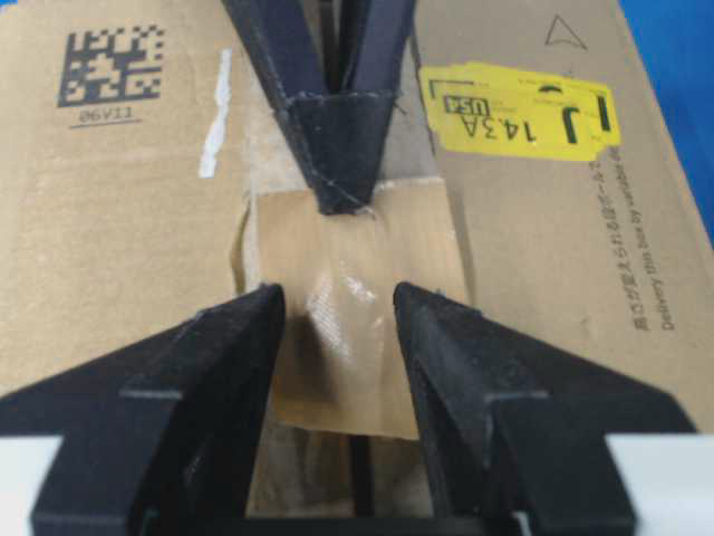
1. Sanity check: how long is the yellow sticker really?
0.057 meters
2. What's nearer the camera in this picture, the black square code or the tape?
the tape
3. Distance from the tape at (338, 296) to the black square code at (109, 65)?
0.116 meters
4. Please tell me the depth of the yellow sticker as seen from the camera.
0.210 meters
